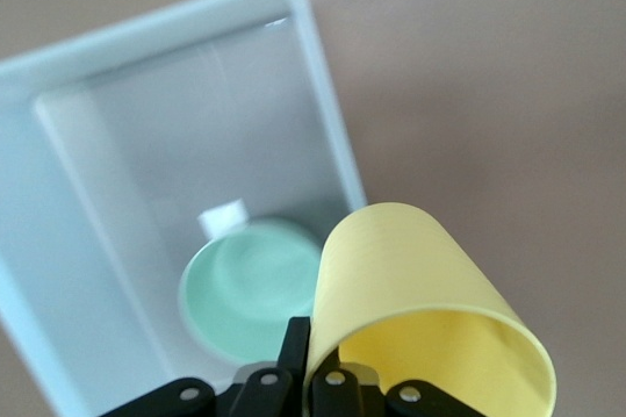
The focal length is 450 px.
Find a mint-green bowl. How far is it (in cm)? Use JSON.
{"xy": [251, 290], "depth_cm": 39.0}
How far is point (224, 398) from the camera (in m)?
0.115
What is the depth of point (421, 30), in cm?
32.7
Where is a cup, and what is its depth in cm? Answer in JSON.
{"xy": [431, 321], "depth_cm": 20.2}
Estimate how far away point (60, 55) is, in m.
0.313
